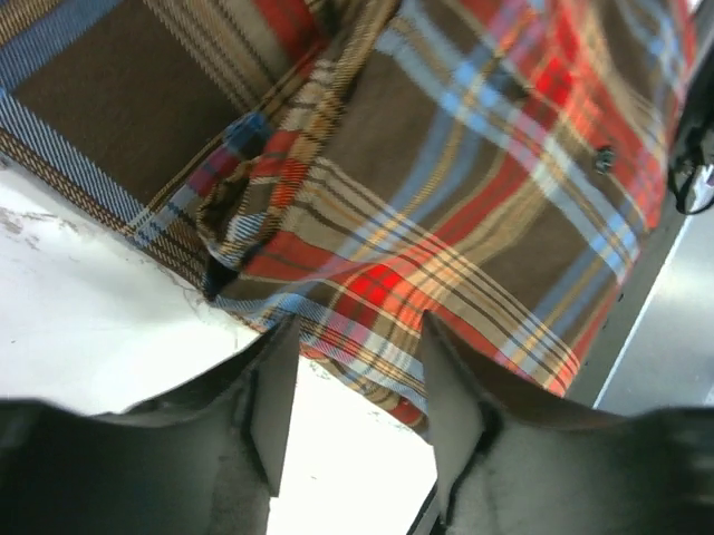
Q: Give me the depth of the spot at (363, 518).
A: About 0.241 meters
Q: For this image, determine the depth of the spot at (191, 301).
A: About 0.156 meters
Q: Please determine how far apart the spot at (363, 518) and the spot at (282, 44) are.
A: About 0.236 meters
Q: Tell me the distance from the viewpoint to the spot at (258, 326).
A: About 0.163 meters
